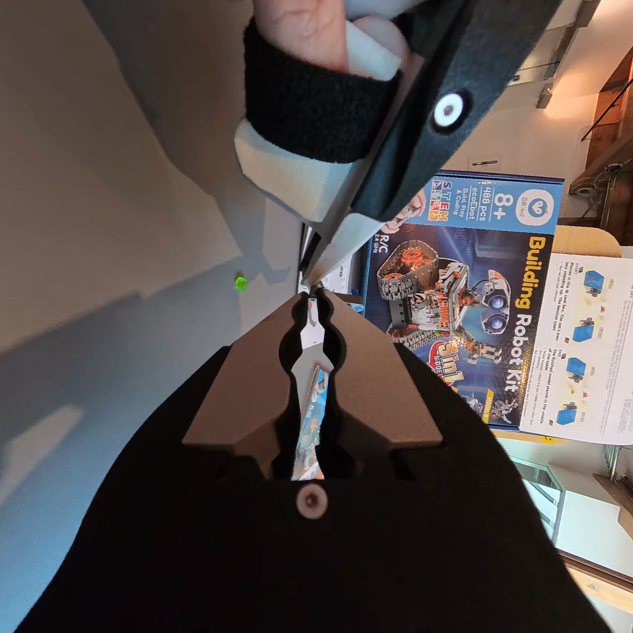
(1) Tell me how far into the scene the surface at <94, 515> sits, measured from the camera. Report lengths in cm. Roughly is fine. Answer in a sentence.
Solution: The camera is 5 cm from the surface at <94, 515>.
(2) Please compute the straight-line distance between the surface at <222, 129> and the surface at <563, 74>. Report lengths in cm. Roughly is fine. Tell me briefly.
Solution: roughly 793 cm
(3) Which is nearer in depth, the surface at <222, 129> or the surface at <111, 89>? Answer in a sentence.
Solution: The surface at <111, 89> sits closer.
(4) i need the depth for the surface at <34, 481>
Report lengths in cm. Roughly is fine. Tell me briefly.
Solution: Somewhere near 9 cm.
